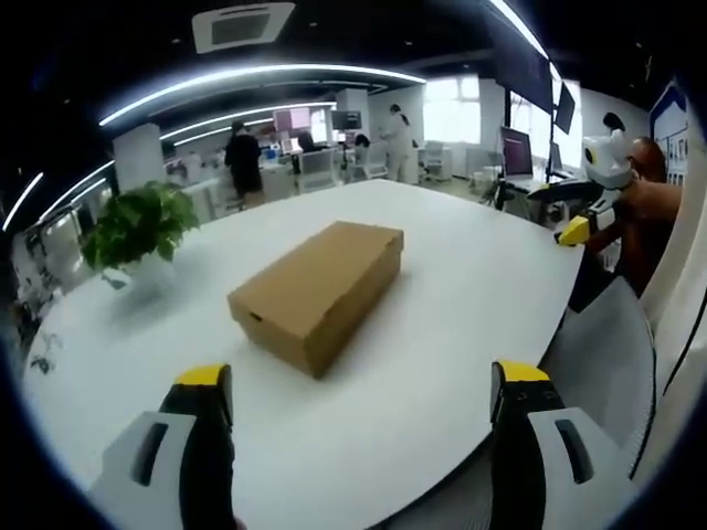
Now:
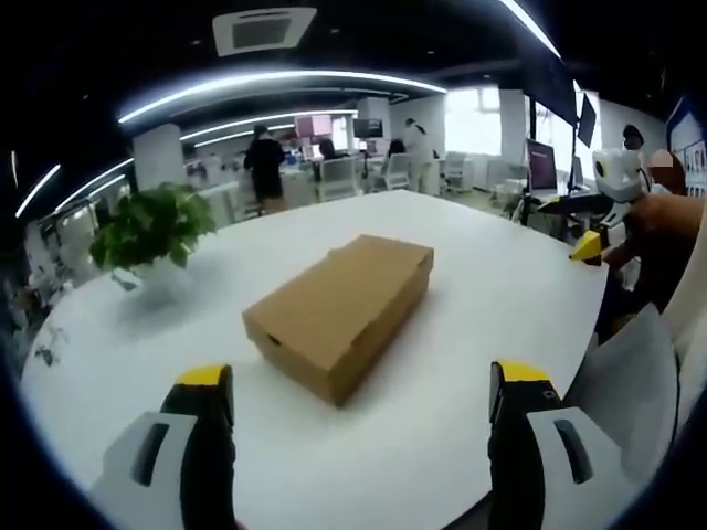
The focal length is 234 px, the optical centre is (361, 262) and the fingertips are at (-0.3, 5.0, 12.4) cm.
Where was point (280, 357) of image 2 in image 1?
[262, 334]
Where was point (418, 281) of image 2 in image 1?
[388, 260]
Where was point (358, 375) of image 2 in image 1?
[335, 348]
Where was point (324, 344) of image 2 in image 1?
[299, 317]
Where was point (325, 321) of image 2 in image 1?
[301, 297]
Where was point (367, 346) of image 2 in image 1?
[338, 317]
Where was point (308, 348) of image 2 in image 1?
[286, 320]
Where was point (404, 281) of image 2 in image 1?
[374, 259]
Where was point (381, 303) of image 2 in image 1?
[352, 279]
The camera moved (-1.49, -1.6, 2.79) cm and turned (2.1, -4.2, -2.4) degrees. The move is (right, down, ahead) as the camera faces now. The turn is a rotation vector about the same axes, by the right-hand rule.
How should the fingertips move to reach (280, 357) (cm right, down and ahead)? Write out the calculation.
Same point in image 1: (262, 334)
Lens distortion: too large to triangulate
Depth ≈ 26.2 cm
Right of the camera ≈ -10.2 cm
Down from the camera ≈ 11.8 cm
Offset = (right, down, depth) - fingertips = (-10.2, 11.8, 26.2) - (-0.3, 5.0, 12.4) = (-9.9, 6.8, 13.8) cm
If I closed now, would that point be between the fingertips? no
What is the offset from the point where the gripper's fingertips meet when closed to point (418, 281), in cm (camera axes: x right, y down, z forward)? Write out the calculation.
Same point in image 1: (388, 260)
Lens distortion: small
Corrected for the turn = (388, 260) rotated by (-2.1, 4.2, 2.4) degrees = (405, 270)
Disparity in x = 405 - 418 = -13 px
Pixels from centre = 405 - 361 = 44 px
Depth = (focal length * move right - pixels from centre * move ahead) / disparity = (234 * (-1.49) - 44 * 2.79) / (-13) = (-348.66 - 122.76) / (-13) = -471.42 / (-13) = 36.3 cm
Right of the camera = (x - centre x) * depth / focal length = (418 - 361) * 36.3 / 234 = 8.8 cm
Down from the camera = (y - centre y) * depth / focal length = (281 - 262) * 36.3 / 234 = 2.9 cm
Offset = (right, down, depth) - fingertips = (8.8, 2.9, 36.3) - (-0.3, 5.0, 12.4) = (9.1, -2.1, 23.9) cm
If I closed now, would that point be between the fingertips? no
